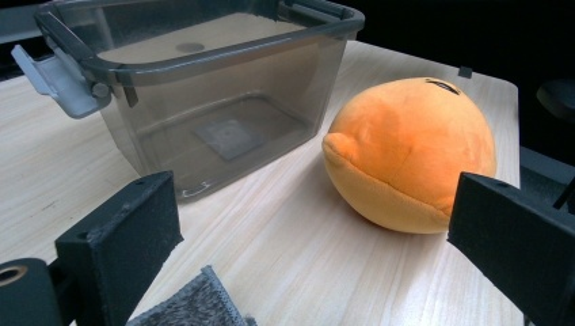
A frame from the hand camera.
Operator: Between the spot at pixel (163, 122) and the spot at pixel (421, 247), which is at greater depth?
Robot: The spot at pixel (421, 247).
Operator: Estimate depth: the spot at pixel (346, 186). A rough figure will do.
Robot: 21 centimetres.
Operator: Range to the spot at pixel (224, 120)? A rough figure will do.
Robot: 22 centimetres.
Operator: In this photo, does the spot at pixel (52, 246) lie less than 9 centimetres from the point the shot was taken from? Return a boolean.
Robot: False
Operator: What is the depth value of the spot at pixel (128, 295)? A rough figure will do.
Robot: 6 centimetres.
